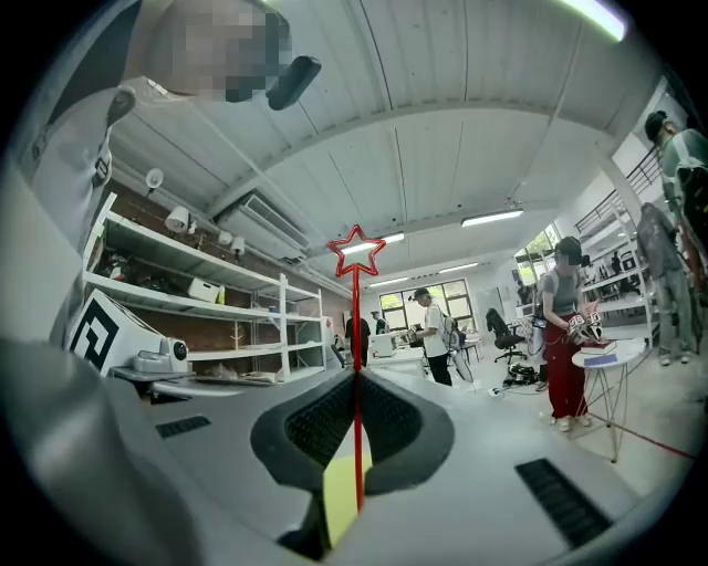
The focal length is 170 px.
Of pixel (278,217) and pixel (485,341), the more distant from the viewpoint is pixel (485,341).
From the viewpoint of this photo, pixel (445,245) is 13.2ft away.
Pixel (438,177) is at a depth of 6.8ft.
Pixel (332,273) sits 15.4ft from the camera.
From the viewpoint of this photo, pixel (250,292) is 7.9ft away.
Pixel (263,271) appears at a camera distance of 9.5ft.
